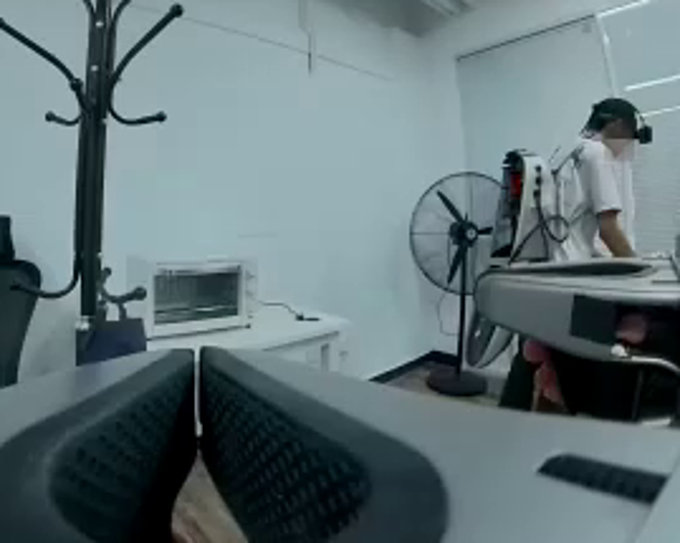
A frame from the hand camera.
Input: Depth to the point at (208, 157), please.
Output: 1723 mm or so.
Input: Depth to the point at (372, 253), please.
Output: 2725 mm or so.
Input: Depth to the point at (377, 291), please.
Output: 2807 mm or so.
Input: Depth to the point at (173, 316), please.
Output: 1215 mm or so.
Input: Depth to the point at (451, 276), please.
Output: 2821 mm or so.
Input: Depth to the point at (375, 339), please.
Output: 2852 mm or so.
